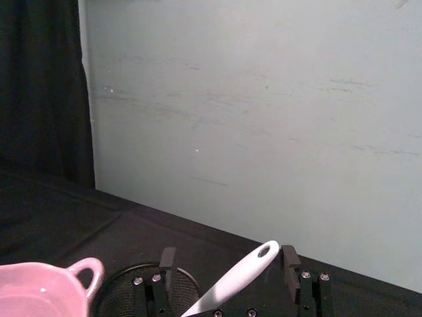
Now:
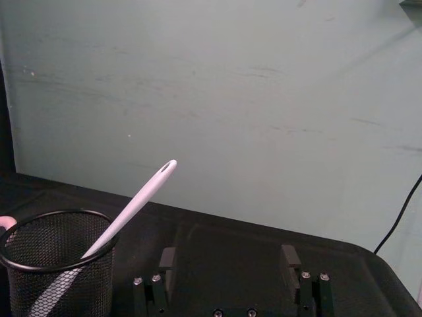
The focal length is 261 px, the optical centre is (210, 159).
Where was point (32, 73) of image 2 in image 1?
[111, 90]
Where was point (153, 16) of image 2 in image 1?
[226, 30]
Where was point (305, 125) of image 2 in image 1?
[398, 145]
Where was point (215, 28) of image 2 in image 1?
[292, 39]
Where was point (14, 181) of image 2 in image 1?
[95, 199]
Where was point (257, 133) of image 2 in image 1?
[336, 153]
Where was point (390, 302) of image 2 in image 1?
out of view
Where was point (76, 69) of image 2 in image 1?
[150, 85]
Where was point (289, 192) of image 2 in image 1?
[373, 221]
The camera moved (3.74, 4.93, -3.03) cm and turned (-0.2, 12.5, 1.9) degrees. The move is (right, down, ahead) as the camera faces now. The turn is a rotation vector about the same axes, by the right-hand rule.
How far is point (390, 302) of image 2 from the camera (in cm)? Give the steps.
In image 1: out of view, so can't triangulate
Depth: about 35.0 cm
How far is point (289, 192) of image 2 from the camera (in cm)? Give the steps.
In image 1: (373, 221)
Lens distortion: small
Corrected for the turn = (373, 221) rotated by (0.2, -12.5, -1.9) degrees = (304, 210)
Disparity in y = 210 - 192 = 18 px
Pixels from centre = 210 - 159 = 51 px
Depth = (focal length * move down - pixels from centre * move ahead) / disparity = (261 * 4.93 - 51 * (-3.03)) / 18 = (1286.73 - (-154.53)) / 18 = 1441.26 / 18 = 80.1 cm
